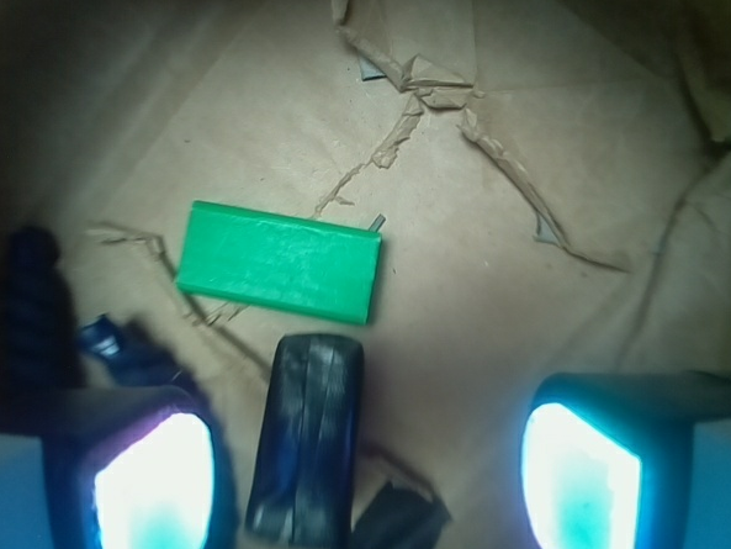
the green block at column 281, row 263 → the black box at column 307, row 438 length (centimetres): 5.2
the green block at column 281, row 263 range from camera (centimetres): 12.2
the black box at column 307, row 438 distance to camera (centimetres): 9.2
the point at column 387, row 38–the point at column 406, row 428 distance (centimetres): 12.9
